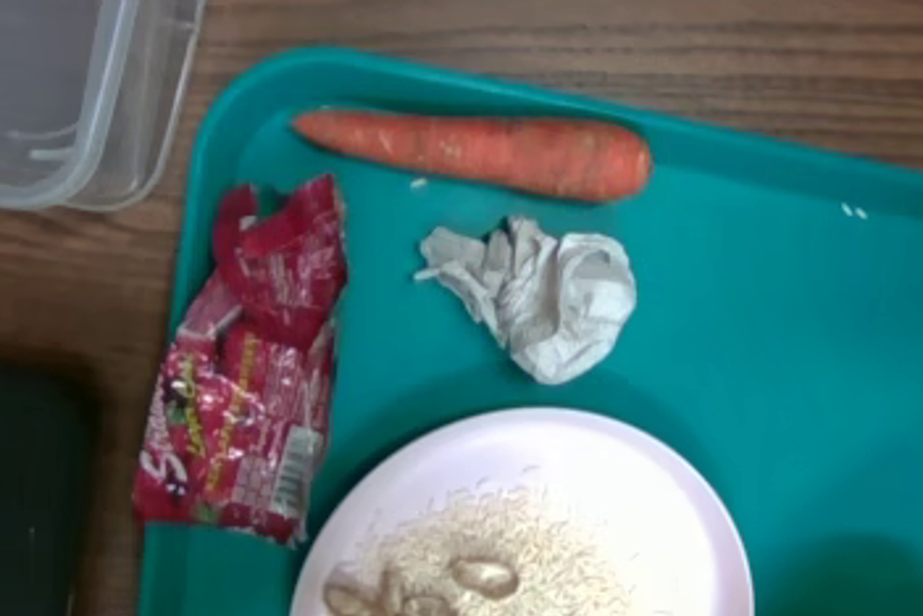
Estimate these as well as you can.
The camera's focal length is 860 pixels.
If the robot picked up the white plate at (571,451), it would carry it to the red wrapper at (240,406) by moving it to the left in the frame.
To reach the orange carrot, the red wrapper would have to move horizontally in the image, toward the right.
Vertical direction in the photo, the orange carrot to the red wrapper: down.
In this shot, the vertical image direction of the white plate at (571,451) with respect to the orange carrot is down.
